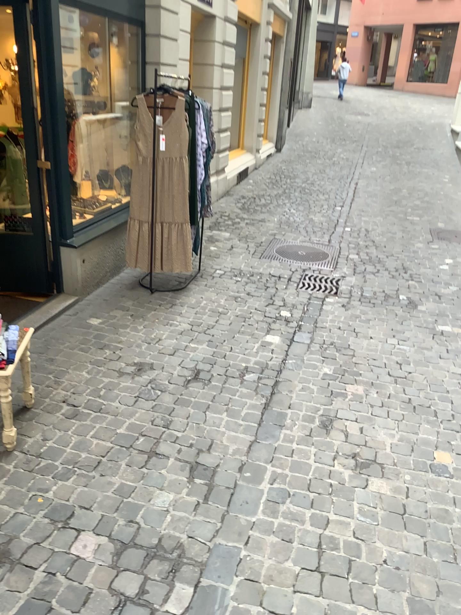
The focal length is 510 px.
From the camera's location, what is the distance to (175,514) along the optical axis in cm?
210

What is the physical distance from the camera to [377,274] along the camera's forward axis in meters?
4.89

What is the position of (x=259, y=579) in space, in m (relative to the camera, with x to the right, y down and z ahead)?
(0.11, 0.99, 1.81)

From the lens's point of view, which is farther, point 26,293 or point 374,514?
point 26,293

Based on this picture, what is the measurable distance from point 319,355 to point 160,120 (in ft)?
6.99

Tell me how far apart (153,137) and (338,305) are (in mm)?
2026

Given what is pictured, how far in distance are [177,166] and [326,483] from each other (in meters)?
2.71

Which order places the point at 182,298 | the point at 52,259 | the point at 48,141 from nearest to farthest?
the point at 48,141 < the point at 52,259 < the point at 182,298

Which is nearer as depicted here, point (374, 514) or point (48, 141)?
point (374, 514)

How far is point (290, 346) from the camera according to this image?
3.62 meters

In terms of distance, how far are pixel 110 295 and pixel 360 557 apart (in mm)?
2918

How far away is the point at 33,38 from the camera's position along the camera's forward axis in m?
3.38

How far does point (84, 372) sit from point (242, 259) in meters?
2.27

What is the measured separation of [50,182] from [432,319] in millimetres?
3253

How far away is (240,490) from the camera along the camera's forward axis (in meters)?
2.26

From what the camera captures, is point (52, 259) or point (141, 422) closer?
point (141, 422)

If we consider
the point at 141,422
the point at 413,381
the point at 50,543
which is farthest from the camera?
the point at 413,381

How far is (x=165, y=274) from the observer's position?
4305 mm

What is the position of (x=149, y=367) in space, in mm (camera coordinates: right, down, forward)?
(-506, 418, 3191)

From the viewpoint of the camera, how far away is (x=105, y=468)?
2.32m

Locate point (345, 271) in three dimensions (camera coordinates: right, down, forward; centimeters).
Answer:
(111, -28, 486)

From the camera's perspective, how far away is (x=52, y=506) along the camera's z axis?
6.86ft

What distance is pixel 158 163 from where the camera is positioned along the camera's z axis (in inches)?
158
